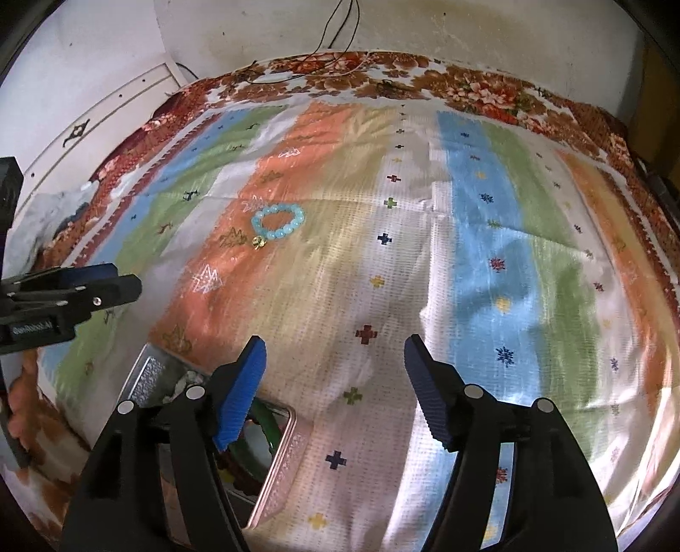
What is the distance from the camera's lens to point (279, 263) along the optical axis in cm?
29.0

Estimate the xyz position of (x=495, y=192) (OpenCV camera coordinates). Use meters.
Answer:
(0.242, -0.133, 0.335)

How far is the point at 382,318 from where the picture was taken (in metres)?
0.245

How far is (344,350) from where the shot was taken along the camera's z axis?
230 mm

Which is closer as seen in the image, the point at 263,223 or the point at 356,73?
the point at 263,223

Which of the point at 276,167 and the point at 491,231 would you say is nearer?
the point at 491,231

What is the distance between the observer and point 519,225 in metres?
0.298

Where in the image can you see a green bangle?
(266, 425)

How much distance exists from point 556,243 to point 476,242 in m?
0.150

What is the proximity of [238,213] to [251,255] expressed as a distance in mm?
91

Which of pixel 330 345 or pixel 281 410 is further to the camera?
pixel 330 345

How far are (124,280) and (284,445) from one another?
14.9 centimetres

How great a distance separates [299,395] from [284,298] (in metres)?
0.099

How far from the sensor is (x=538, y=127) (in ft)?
1.630

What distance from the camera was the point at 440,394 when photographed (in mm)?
78

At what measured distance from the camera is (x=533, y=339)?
0.214m

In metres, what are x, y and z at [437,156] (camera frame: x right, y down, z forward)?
(0.166, -0.207, 0.386)

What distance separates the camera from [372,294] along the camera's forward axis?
260 mm
